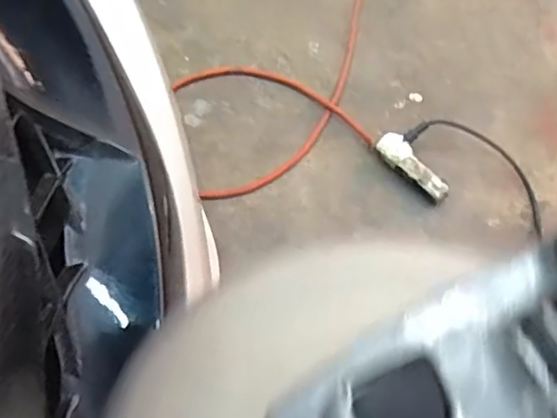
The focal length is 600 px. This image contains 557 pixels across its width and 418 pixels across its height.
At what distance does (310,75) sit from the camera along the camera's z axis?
34.32 inches

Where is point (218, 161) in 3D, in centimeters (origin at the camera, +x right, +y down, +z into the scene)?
(-8.2, -6.6, 81.8)

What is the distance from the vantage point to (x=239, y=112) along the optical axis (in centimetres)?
83.8

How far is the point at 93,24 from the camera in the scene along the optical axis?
0.30 meters

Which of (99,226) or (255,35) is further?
(255,35)

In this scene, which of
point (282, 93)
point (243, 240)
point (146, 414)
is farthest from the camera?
point (282, 93)

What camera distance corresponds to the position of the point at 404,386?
0.14 m

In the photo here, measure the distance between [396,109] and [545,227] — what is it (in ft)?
0.84

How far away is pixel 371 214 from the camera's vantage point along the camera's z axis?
780 millimetres

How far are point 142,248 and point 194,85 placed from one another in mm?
604

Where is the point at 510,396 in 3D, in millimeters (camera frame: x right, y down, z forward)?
(51, 41, 132)

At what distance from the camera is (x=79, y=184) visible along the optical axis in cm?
26.9

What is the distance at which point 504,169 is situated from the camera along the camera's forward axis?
0.79 metres

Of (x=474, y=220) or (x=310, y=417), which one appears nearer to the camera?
(x=310, y=417)

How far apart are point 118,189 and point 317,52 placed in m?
0.66

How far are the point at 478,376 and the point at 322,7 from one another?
831mm

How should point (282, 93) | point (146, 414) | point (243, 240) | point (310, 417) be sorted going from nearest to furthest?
point (310, 417), point (146, 414), point (243, 240), point (282, 93)

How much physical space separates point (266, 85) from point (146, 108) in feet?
1.79

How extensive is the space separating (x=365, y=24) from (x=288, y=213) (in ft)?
1.06

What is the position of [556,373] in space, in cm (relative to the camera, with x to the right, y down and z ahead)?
(5.9, 3.5, 12.7)

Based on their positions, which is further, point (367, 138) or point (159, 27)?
point (159, 27)

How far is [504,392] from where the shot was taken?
13.3 centimetres

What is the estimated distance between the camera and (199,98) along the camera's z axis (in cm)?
83.6
